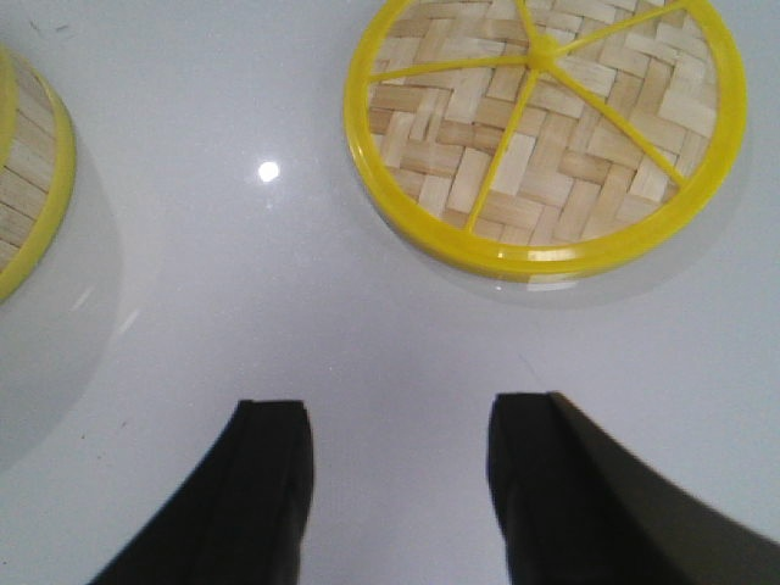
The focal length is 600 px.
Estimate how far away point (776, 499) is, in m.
0.28
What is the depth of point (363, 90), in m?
0.35
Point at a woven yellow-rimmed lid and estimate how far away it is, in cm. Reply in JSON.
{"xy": [538, 139], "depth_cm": 31.4}
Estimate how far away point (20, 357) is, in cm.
34.8
